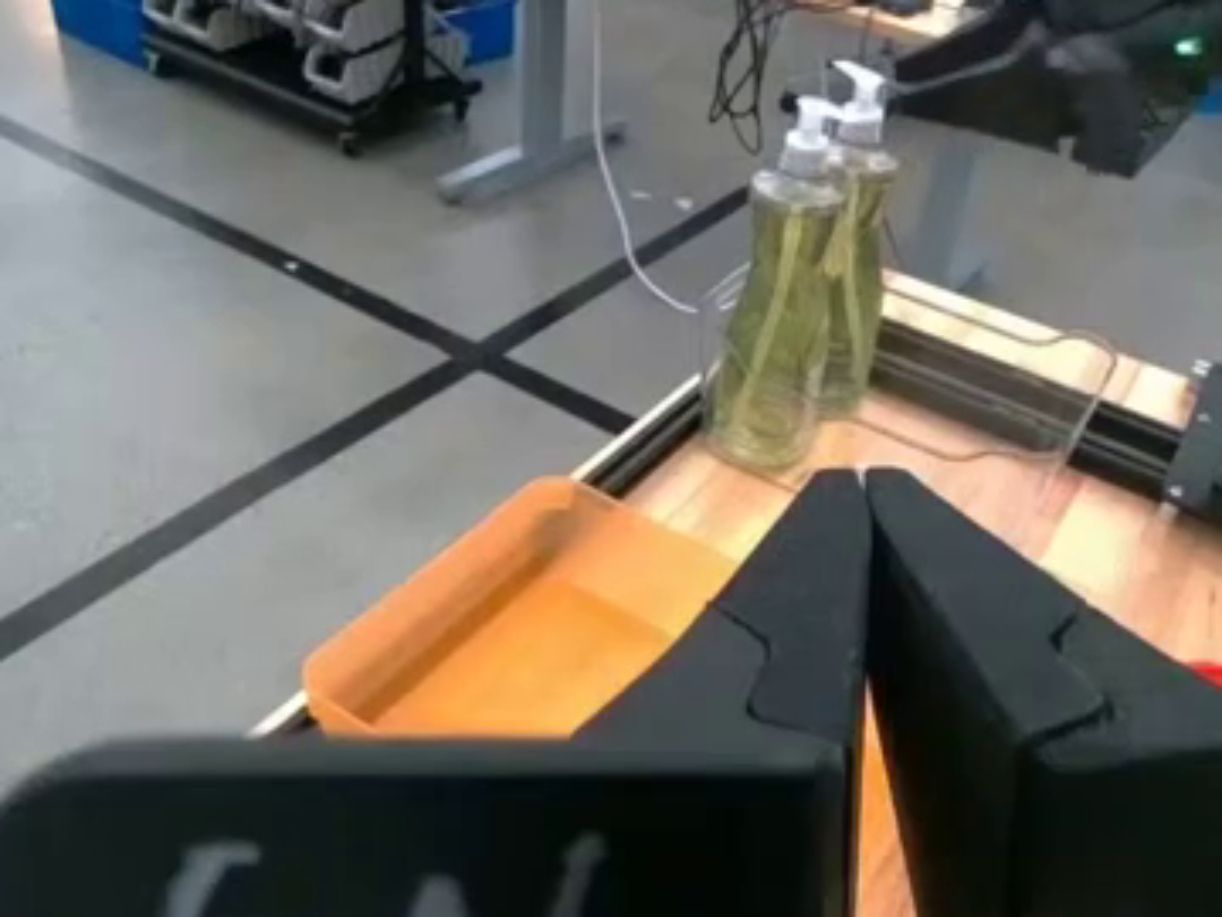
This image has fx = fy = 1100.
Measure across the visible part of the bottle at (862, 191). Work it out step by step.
Physical size ~ 25.5 cm
Endpoints: (852, 413), (869, 67)
Apparent size = sqrt((869 - 852)**2 + (413 - 67)**2) = 346 px
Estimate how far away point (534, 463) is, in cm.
202.4
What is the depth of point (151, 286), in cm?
235.3
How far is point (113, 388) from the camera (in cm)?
205.4
